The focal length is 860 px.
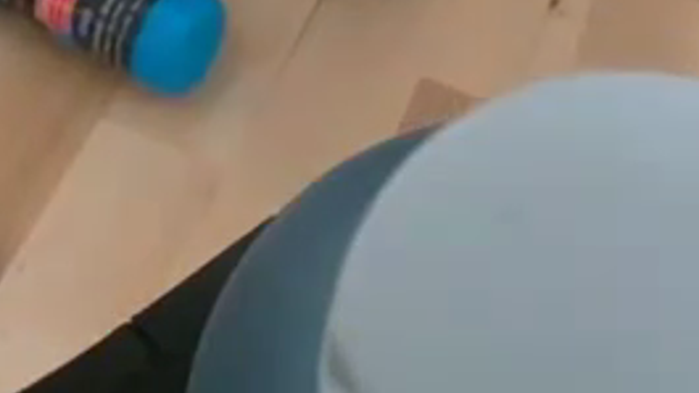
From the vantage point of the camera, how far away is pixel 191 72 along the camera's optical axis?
263 mm

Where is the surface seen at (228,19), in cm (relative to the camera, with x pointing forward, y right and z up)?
(28.6, -4.0, 6.0)

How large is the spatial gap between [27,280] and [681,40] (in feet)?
0.751

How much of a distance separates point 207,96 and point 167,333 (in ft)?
0.682

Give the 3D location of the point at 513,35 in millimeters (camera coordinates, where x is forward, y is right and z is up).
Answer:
(292, 57, 56)

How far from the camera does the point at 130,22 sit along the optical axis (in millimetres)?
249

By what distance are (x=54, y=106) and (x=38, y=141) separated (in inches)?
0.48

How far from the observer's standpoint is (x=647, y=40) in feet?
0.968

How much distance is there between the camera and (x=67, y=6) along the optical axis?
25.3cm

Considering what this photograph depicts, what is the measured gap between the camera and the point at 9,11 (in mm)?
282

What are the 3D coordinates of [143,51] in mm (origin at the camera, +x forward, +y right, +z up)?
(251, -59, 43)

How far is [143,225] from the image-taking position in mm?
260

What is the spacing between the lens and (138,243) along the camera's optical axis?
0.846ft

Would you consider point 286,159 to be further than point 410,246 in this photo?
Yes

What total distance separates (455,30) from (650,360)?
254 mm

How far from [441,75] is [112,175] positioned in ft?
0.360

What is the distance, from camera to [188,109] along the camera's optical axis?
0.274 metres

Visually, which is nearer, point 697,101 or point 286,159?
point 697,101

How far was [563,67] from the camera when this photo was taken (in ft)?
0.949
